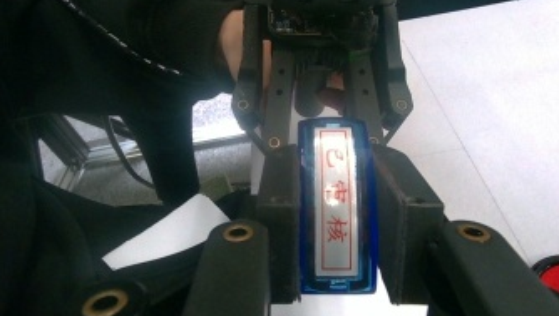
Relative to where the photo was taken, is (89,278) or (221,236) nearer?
(221,236)

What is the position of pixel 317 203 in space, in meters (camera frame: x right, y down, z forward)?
(0.009, 0.010, 0.084)

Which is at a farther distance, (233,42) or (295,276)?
(233,42)

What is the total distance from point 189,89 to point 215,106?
1316 millimetres

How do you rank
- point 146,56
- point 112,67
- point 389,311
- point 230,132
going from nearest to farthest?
point 389,311 < point 146,56 < point 112,67 < point 230,132

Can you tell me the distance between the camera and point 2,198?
26.5 centimetres

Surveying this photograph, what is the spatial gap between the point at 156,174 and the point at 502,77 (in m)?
0.452

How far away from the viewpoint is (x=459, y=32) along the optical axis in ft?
1.457

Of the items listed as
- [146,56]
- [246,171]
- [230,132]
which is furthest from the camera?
[230,132]

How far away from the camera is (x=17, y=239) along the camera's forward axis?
0.262 m

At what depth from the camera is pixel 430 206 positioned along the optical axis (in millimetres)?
71

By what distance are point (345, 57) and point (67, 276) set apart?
0.817 feet

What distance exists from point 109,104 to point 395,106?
0.943ft

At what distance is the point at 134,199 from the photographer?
134.7 cm

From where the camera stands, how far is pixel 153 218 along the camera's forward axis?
369 millimetres

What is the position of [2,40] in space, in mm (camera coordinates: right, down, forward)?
(-216, -92, 296)

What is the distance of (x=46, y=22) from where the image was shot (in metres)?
0.308

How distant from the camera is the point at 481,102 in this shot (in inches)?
14.03

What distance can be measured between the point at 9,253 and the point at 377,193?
26.8 cm

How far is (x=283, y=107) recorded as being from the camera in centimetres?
15.9

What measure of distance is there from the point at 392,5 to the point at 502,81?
10.85 inches

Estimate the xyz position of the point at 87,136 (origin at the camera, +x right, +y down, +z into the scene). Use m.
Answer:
(-0.839, -0.096, 1.644)
